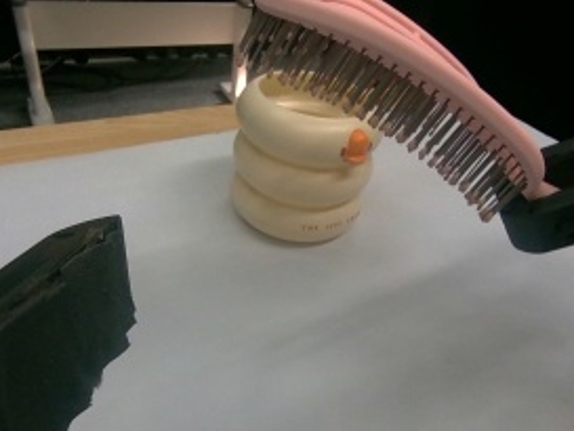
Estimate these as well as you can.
### How far is pixel (x=1, y=49) from where the picture was taken?
169.0 cm

### How far is pixel (x=148, y=358) from where the picture was taken?
24.7 cm

### How far is pixel (x=516, y=316) from where the picture was taken?
30.9 cm

